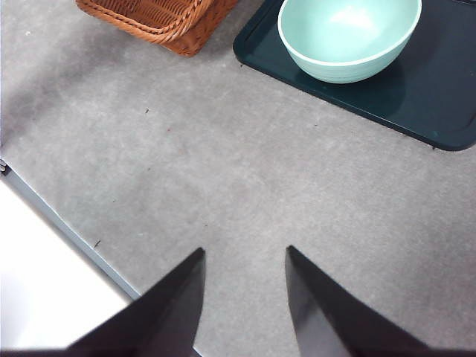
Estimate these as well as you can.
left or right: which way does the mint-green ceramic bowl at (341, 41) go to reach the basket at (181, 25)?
left
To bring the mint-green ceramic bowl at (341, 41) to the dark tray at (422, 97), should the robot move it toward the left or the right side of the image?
right
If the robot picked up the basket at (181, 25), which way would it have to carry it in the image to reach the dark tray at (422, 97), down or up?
down
